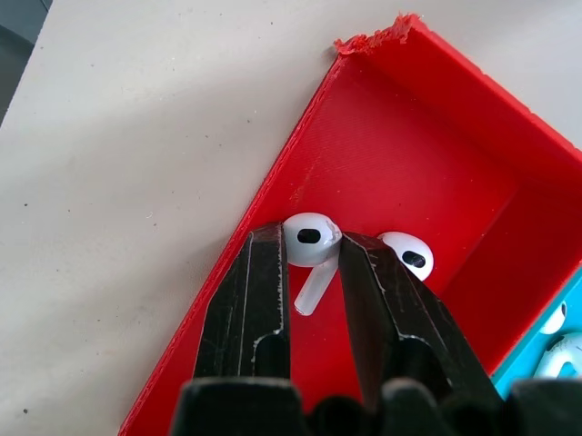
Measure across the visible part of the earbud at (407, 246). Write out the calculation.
Real span: about 1.6 cm
Opposite edges: (392, 231), (431, 270)
Span in the image = sqrt((431 - 392)^2 + (270 - 231)^2) = 55 px
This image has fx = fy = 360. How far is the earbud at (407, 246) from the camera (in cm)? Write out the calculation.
Distance = focal length * real span / span in the image = 360 * 1.6 / 55 = 10.5 cm
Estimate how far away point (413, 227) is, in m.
0.11
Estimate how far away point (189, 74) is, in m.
0.09
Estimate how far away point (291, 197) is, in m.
0.10
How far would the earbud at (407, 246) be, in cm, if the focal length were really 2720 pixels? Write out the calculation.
Distance = focal length * real span / span in the image = 2720 * 1.6 / 55 = 79.1 cm
